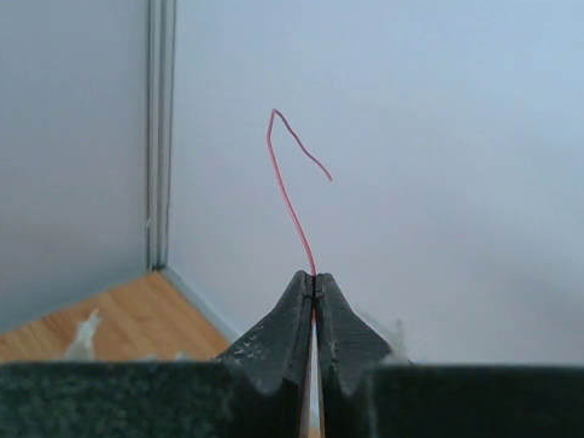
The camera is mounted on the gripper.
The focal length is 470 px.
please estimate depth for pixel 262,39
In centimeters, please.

58.1 centimeters

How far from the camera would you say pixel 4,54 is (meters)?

0.600 meters

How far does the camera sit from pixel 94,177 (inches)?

30.3 inches

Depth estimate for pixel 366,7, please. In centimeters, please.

46.4 centimeters

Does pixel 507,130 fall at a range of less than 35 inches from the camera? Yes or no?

Yes

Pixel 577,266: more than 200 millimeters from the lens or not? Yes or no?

Yes

